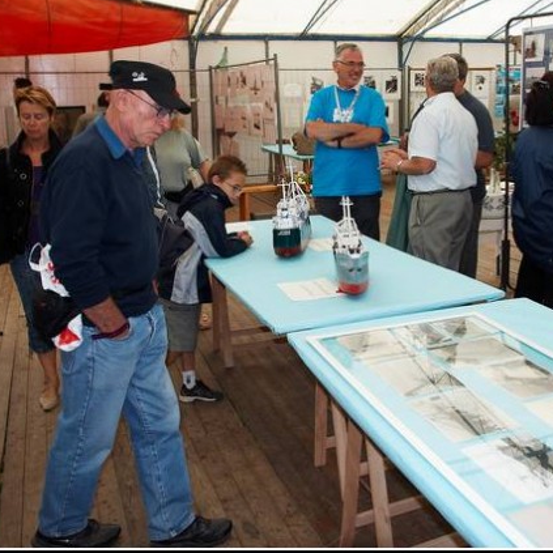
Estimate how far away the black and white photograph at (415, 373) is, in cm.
160.9
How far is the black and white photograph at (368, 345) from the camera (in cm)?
182.0
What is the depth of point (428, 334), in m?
1.887
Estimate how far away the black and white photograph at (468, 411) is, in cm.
140.1
